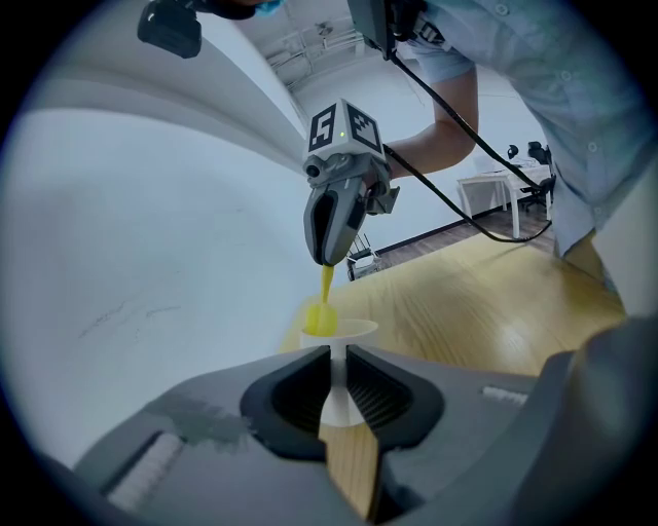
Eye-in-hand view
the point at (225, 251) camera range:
292 millimeters.
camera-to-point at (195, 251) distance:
225 millimeters.
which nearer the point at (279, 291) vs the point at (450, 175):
The point at (279, 291).
